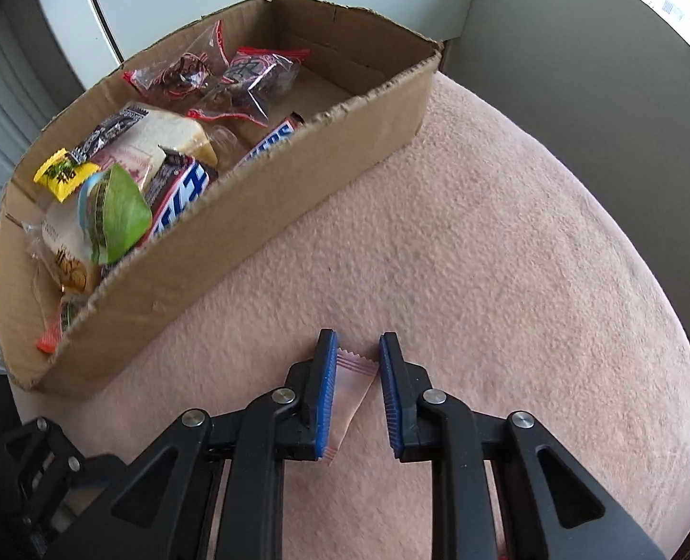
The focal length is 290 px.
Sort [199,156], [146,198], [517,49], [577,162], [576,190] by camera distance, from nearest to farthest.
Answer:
1. [146,198]
2. [199,156]
3. [576,190]
4. [517,49]
5. [577,162]

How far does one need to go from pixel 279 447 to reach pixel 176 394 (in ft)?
0.243

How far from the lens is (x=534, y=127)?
0.467 m

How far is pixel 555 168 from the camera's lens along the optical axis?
15.4 cm

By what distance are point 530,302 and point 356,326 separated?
8.8cm

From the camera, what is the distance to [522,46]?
349 mm

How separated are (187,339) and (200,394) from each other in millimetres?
25

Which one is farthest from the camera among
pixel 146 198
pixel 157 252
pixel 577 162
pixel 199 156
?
pixel 577 162

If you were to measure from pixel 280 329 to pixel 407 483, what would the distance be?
0.087 meters

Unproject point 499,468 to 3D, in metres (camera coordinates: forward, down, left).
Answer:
(0.061, 0.053, -0.042)

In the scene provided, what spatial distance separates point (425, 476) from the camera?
0.102 metres

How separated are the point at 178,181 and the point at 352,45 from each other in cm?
12.7

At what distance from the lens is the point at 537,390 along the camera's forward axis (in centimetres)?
11.2

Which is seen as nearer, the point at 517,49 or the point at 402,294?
the point at 402,294

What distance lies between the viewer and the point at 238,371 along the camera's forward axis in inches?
4.48

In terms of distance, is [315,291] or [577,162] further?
[577,162]

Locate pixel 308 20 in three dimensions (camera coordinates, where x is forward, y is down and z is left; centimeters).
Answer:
(13.8, -17.2, 2.6)

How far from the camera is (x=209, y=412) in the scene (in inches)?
4.21

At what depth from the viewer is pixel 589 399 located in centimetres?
10.9

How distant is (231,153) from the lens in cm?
13.9

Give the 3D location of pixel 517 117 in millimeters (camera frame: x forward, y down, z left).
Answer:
(485, -350, -374)

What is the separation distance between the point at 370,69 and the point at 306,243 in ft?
0.361

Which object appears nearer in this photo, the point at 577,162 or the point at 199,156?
the point at 199,156
